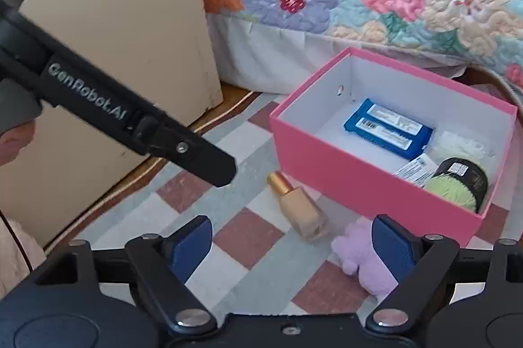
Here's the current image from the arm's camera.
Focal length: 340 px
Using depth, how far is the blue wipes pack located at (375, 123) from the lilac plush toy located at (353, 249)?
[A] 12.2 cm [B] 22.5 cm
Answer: B
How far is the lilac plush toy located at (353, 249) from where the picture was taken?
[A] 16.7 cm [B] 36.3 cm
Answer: B
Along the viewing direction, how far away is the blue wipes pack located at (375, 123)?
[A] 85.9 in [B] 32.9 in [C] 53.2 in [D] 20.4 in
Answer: D
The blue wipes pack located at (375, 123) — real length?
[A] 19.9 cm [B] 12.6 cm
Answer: B
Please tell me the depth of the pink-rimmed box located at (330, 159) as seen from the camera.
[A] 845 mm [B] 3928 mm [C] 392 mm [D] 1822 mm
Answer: C
